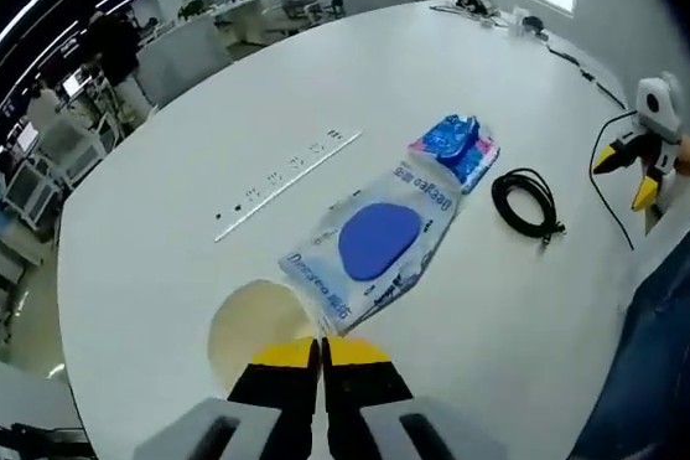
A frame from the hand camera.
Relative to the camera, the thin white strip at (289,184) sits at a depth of 37.9 centimeters.
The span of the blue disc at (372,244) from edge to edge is 7.2 centimeters.
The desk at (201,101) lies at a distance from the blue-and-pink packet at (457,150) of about 64.3 centimeters.
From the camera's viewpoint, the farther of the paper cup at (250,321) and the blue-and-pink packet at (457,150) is the blue-and-pink packet.
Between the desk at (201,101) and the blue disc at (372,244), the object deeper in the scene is the desk.
